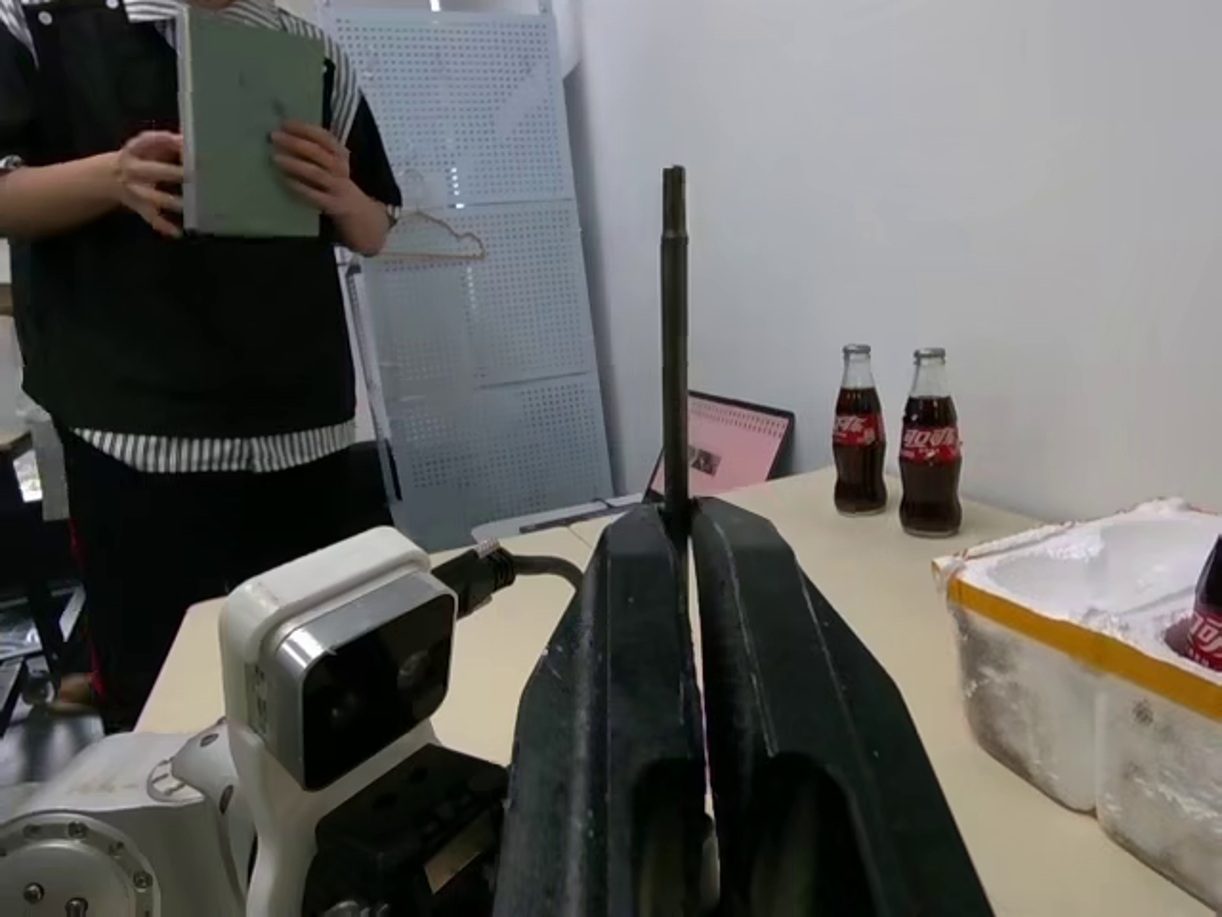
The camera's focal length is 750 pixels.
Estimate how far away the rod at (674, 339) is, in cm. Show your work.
Actual size ≈ 4.8 cm
Edges: (674, 167), (674, 511)
Size in the image = 511 − 167 = 344 px
Depth = focal length × actual size / size in the image = 750 × 4.8 / 344 = 10.5 cm
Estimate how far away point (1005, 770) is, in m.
0.387
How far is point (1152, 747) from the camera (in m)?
0.303
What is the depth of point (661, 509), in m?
0.103
